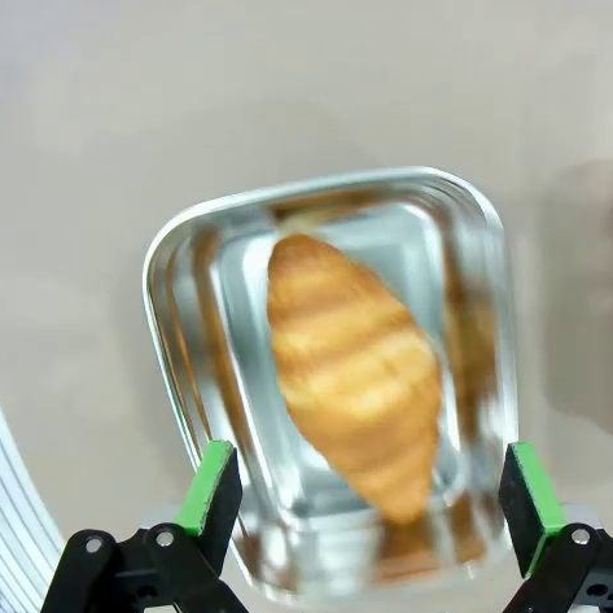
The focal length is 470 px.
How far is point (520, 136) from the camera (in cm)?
20.1
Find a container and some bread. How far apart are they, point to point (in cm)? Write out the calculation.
Container: pixel (310, 543), depth ≈ 22.8 cm
Bread: pixel (359, 372), depth ≈ 17.7 cm
Difference across the image ≈ 10.2 cm
Depth difference = 22.8 − 17.7 = 5.1 cm
Total distance = √(difference across the image² + depth difference²) = √(10.2² + 5.1²) = 11.4 cm
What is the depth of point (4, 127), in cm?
18.0
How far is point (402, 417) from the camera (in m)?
0.18
